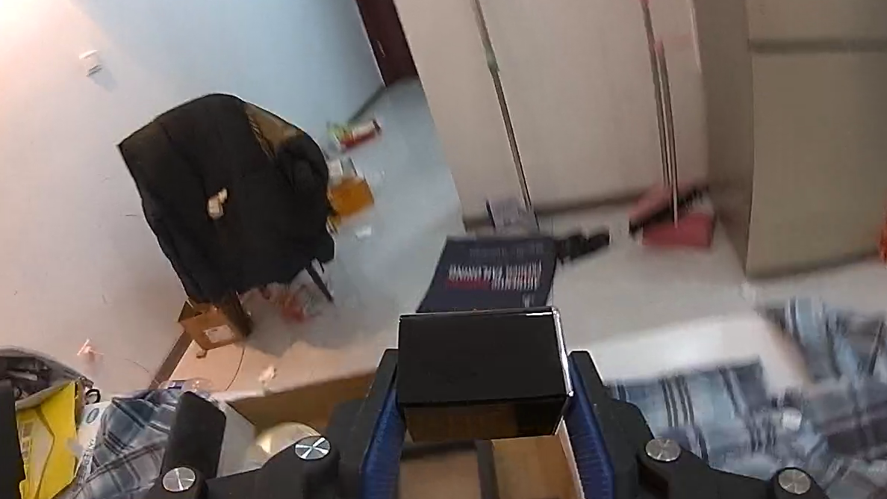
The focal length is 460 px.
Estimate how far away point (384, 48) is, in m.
4.002
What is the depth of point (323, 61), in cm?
319.0
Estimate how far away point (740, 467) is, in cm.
19.5
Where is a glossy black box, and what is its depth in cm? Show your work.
Location: (483, 365)
Edges: (397, 379), (566, 372)
Apparent span = √((566 − 397)² + (379 − 372)²) = 169 px
Actual span ≈ 3.9 cm
Depth = focal length × actual span ÷ apparent span = 460 × 3.9 ÷ 169 = 10.6 cm
